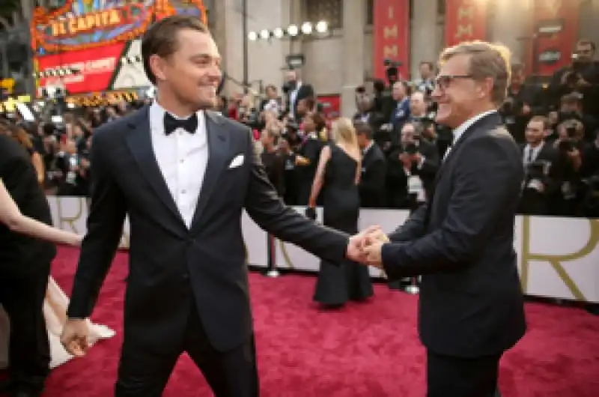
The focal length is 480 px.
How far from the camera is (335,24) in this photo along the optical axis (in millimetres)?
15461

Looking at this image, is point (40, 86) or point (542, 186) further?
point (40, 86)

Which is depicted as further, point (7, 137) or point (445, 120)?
point (7, 137)

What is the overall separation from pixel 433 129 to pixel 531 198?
131 centimetres

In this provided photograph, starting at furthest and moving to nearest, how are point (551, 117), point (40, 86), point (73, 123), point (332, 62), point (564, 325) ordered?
point (40, 86), point (332, 62), point (73, 123), point (551, 117), point (564, 325)

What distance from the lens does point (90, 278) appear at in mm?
1654

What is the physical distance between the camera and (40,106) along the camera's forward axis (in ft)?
61.9

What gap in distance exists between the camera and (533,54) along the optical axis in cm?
1205

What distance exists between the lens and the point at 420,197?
496cm

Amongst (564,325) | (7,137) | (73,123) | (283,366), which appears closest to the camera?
(7,137)

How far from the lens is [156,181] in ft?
5.10

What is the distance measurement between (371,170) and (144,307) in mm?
3944

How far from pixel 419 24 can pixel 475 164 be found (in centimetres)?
1320

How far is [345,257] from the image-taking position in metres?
1.94

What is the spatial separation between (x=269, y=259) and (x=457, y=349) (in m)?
4.47

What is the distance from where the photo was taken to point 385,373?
10.5 feet

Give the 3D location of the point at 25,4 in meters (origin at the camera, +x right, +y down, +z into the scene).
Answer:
(-14.16, -9.98, 24.84)

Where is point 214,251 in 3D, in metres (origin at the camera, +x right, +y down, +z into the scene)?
(-0.29, 0.18, 1.62)

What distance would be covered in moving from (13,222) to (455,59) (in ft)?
6.62

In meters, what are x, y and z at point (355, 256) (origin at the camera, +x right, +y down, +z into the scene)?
(0.22, 0.23, 1.93)

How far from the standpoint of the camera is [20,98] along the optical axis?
71.3 feet

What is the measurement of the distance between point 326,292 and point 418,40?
1098 centimetres
